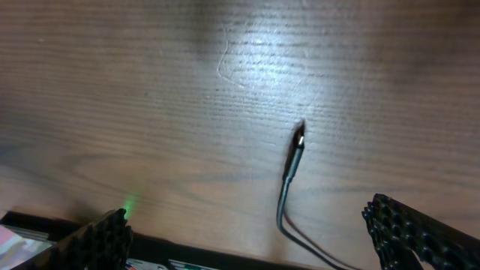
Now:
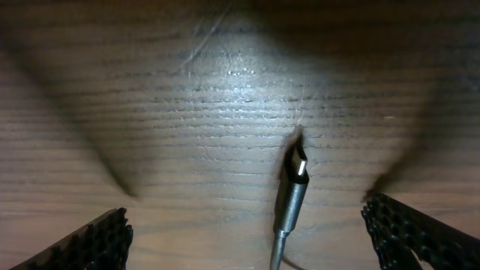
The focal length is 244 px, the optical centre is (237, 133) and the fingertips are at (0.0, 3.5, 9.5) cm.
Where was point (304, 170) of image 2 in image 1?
[302, 141]
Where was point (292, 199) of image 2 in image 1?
[294, 157]
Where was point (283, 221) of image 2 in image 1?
[288, 171]
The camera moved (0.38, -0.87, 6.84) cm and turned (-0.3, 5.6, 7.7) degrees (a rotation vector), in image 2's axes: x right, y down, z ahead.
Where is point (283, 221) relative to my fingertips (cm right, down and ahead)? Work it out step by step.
Match in image 1: (288, 171)
Lens distortion: small
Without the rotation = (288, 171) rotated by (0.3, -5.6, -7.7) degrees = (268, 164)
Disparity in y = 164 − 221 = -57 px
Pixels from centre = 164 − 133 = 31 px
Depth = (focal length × move down − pixels from centre × move ahead) / disparity = (244 × (-0.87) − 31 × 6.84) / (-57) = (-212.28 − 212.04) / (-57) = -424.32 / (-57) = 7.4 cm
Right of the camera = (x − centre x) × depth / focal length = (283 − 237) × 7.4 / 244 = 1.4 cm
Down from the camera = (y − centre y) × depth / focal length = (221 − 133) × 7.4 / 244 = 2.7 cm
From the fingertips = (right, down, depth) − fingertips = (1.4, 2.7, 7.4) − (0.0, 3.5, 9.5) = (1.4, -0.8, -2.1) cm
If I closed now, would that point be between the fingertips? maybe
